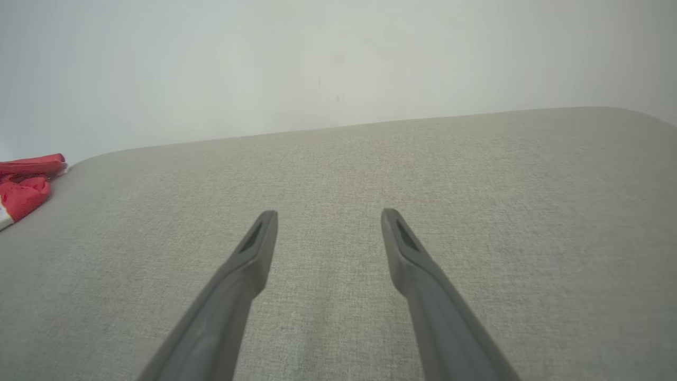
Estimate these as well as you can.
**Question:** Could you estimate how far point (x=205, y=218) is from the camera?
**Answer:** 26.0 centimetres, roughly.

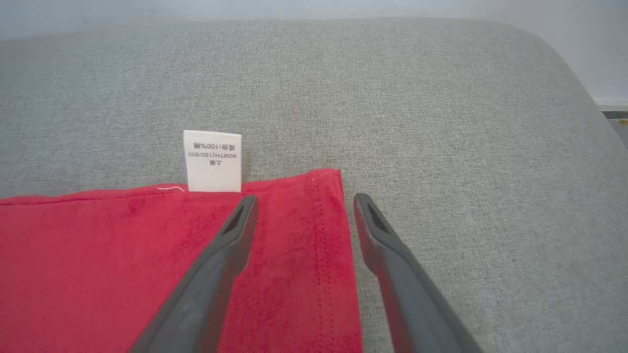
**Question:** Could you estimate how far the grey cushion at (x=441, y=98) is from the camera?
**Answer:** 17.7 centimetres, roughly.

